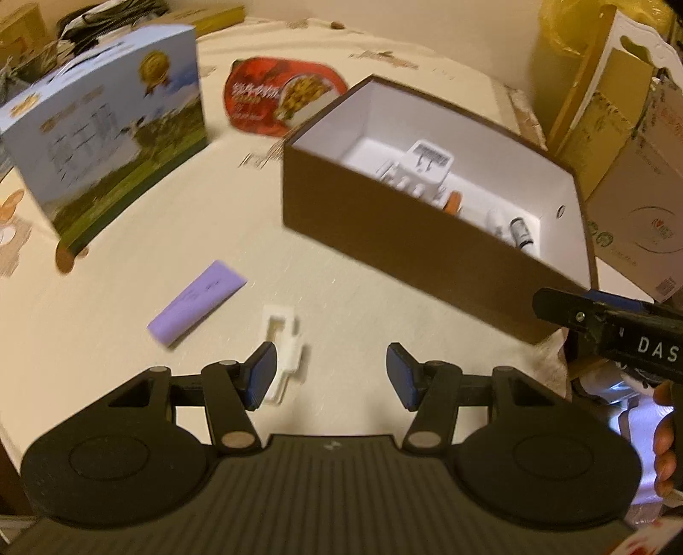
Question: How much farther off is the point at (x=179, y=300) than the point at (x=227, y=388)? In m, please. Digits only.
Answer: 0.196

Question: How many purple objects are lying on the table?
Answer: There is one purple object on the table.

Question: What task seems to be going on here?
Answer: Putting small items into a box

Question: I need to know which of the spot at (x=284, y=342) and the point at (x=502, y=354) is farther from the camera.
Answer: point at (x=502, y=354)

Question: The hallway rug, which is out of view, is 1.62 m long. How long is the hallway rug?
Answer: The hallway rug is 1.62 m long.

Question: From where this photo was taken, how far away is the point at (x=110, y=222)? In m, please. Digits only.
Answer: 0.346

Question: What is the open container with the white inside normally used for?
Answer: It is normally used for storing or carrying things.

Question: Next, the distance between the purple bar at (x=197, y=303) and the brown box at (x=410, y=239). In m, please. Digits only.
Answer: 0.212

